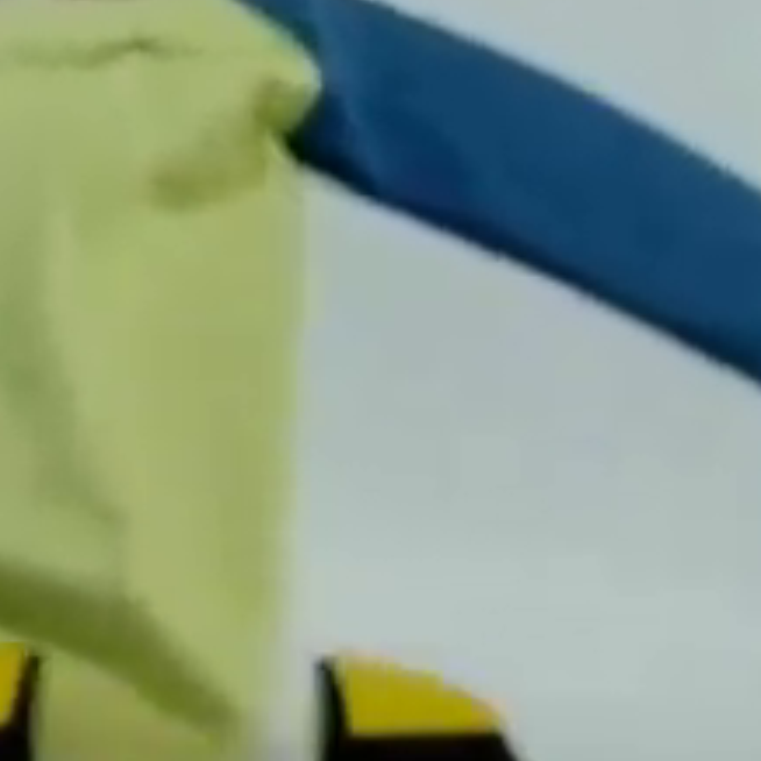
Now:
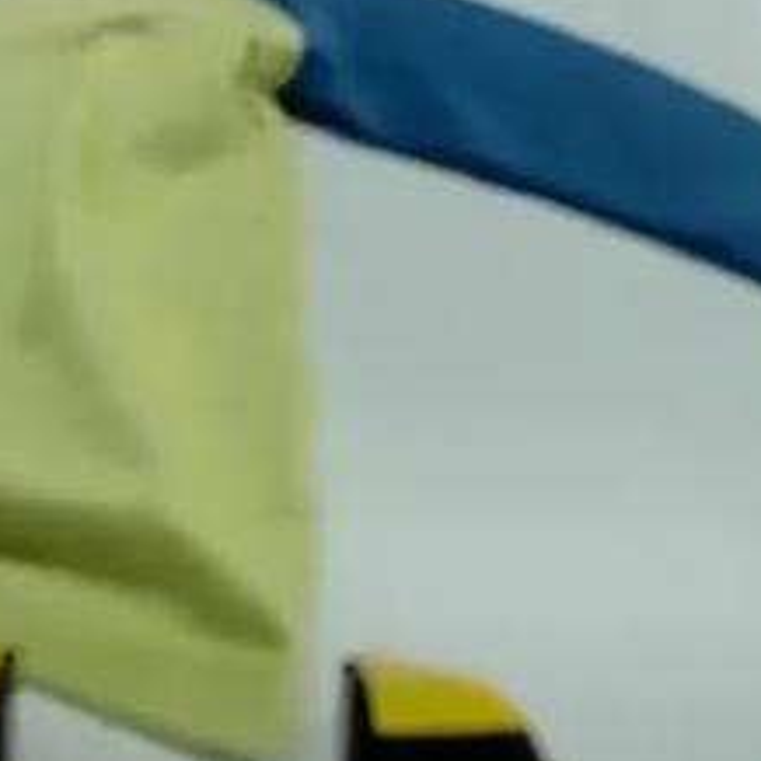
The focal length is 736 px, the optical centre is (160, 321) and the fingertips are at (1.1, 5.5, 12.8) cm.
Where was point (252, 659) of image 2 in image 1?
[196, 736]
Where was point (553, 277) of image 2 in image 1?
[547, 358]
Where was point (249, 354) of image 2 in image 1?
[228, 416]
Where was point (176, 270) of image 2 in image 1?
[163, 318]
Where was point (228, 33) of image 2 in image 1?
[244, 65]
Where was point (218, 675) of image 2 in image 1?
[161, 750]
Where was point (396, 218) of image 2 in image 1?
[394, 281]
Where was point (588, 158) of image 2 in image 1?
[596, 232]
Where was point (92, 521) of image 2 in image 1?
[46, 580]
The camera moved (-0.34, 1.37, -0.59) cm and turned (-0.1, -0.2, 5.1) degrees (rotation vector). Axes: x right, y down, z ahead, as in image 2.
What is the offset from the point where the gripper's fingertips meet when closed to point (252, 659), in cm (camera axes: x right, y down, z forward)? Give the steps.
In image 1: (196, 736)
Lens distortion: too large to triangulate
Estimated depth ≈ 13.7 cm
Right of the camera ≈ 1.9 cm
Down from the camera ≈ 6.8 cm
From the fingertips = (right, down, depth) - fingertips = (1.9, 6.8, 13.7) - (1.1, 5.5, 12.8) = (0.8, 1.3, 0.9) cm
If I closed now, would that point be between the fingertips? maybe
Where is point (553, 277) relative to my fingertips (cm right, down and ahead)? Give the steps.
In image 1: (547, 358)
Lens distortion: too large to triangulate
Estimated depth ≈ 19.3 cm
Right of the camera ≈ 11.5 cm
Down from the camera ≈ -1.3 cm
From the fingertips = (right, down, depth) - fingertips = (11.5, -1.3, 19.3) - (1.1, 5.5, 12.8) = (10.4, -6.8, 6.5) cm
If I closed now, would that point be between the fingertips? no
